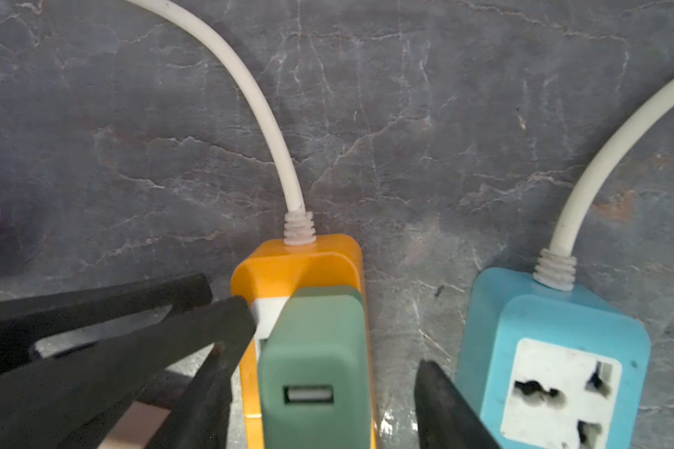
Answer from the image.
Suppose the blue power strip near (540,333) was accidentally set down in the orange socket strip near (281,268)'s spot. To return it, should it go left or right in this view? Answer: Right.
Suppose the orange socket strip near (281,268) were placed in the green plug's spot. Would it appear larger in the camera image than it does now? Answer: Yes.
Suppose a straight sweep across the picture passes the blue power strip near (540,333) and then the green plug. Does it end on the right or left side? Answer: Left.
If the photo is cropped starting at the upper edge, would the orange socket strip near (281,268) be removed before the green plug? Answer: Yes.
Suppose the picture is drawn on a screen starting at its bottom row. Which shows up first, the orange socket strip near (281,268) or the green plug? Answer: The green plug.
